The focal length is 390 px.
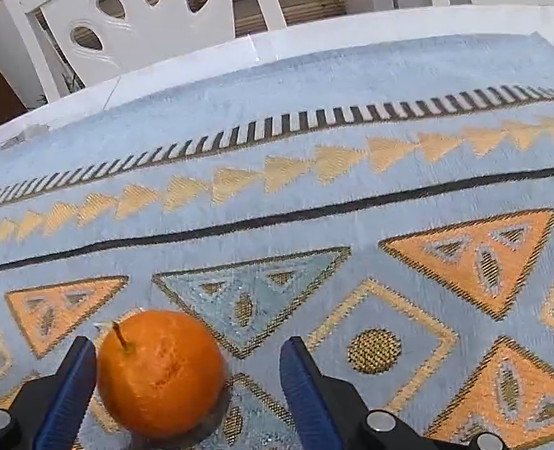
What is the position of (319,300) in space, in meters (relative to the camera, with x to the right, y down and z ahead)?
(0.017, 0.029, 0.150)

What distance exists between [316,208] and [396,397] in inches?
3.51

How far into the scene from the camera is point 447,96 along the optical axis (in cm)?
22.0

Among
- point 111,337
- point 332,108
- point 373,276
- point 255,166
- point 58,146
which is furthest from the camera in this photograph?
point 58,146

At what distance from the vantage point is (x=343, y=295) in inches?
5.89

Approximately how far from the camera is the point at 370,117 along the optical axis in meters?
0.22

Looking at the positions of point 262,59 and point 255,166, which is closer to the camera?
point 255,166

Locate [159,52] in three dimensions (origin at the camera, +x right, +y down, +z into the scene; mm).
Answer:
(-151, -240, 487)

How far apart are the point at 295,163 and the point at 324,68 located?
0.12 metres

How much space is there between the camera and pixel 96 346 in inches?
6.09

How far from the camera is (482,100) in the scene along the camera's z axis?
20.9 centimetres

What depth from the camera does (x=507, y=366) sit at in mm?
117

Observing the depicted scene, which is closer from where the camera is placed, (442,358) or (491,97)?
(442,358)

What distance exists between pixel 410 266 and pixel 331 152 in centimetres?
7.6

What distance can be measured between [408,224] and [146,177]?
0.480ft

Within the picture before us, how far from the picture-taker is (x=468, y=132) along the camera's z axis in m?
0.19

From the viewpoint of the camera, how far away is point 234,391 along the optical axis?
13.5 centimetres

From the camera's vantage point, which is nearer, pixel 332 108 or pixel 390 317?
pixel 390 317

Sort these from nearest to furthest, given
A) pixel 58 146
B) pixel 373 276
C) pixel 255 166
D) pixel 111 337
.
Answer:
pixel 111 337 → pixel 373 276 → pixel 255 166 → pixel 58 146

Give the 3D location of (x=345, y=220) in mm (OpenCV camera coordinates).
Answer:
(30, -2, 171)

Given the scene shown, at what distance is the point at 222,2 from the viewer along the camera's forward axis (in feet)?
1.52

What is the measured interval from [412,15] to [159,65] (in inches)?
10.46

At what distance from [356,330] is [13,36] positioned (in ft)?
6.31
